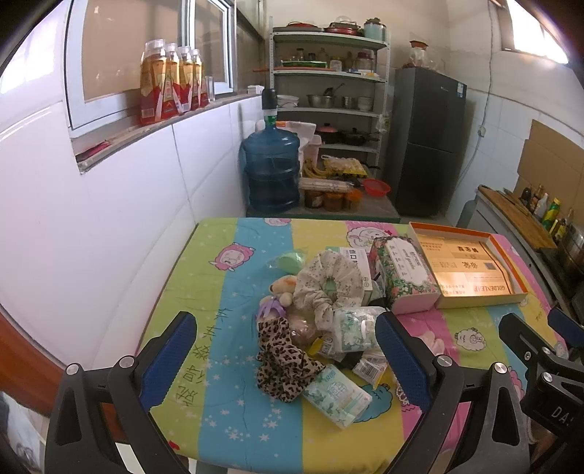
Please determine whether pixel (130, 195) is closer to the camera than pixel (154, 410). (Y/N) N
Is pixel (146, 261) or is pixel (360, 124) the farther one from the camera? pixel (360, 124)
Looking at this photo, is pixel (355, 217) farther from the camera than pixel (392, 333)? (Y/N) Y
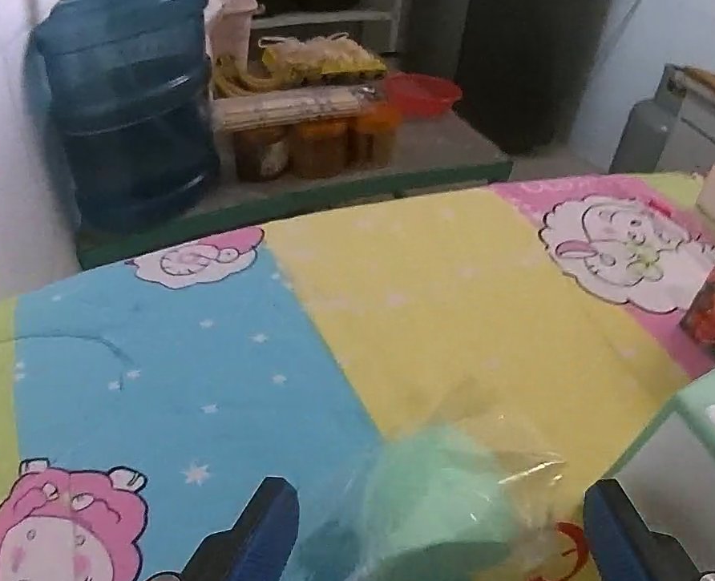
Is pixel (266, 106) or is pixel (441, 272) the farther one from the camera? pixel (266, 106)
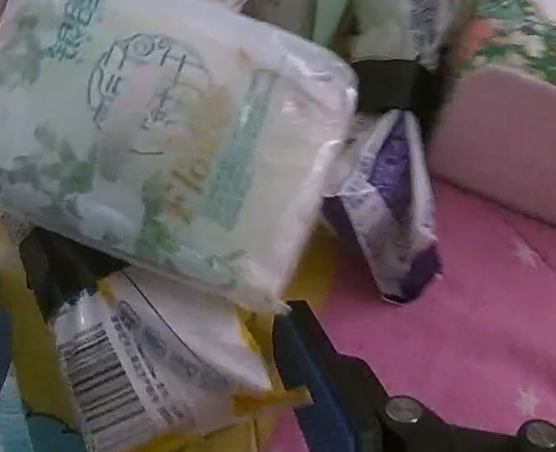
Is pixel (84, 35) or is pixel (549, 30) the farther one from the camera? pixel (549, 30)
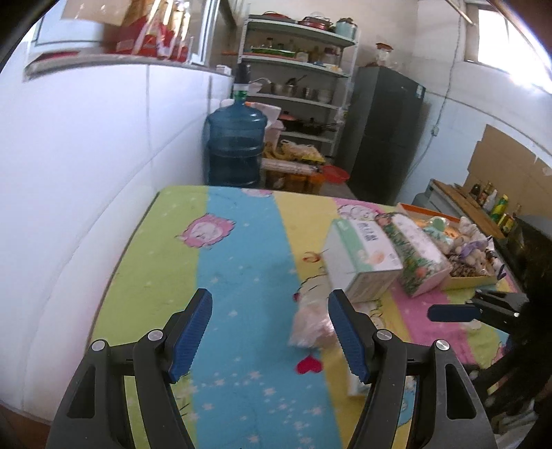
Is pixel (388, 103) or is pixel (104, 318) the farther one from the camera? pixel (388, 103)
